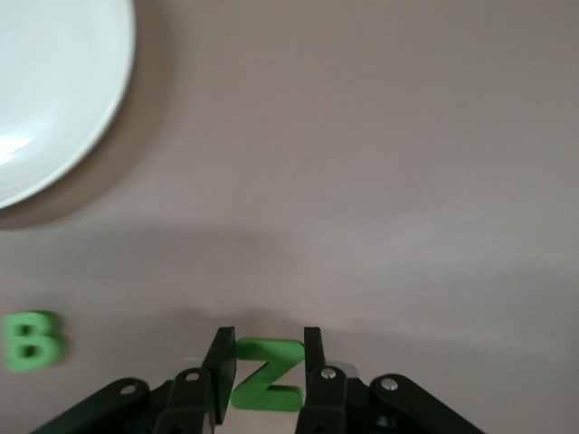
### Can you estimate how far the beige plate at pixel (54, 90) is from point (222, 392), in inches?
7.8 in

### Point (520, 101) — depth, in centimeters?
22.0 cm

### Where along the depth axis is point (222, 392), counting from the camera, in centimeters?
12.7 cm

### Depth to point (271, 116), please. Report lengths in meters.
0.213 m

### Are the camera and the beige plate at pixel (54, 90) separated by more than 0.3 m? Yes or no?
no

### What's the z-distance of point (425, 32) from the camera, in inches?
8.7 in

